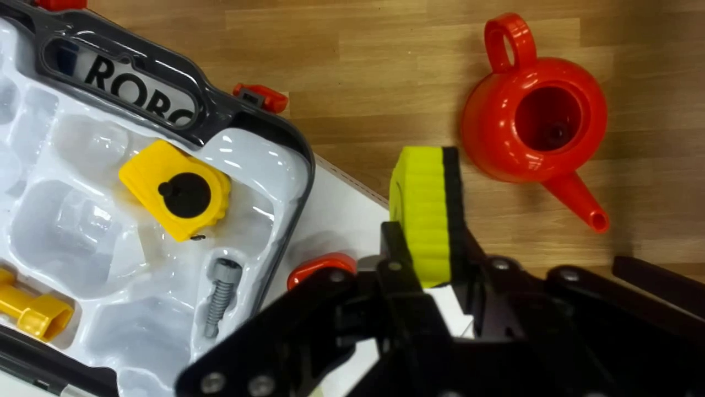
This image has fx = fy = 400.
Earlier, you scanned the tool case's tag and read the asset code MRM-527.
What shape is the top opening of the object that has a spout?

The opening is round.

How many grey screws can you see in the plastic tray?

There is one grey screw in the tray.

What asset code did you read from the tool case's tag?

MRM-527

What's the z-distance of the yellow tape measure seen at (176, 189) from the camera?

10.3 in

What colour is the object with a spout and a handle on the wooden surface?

Red

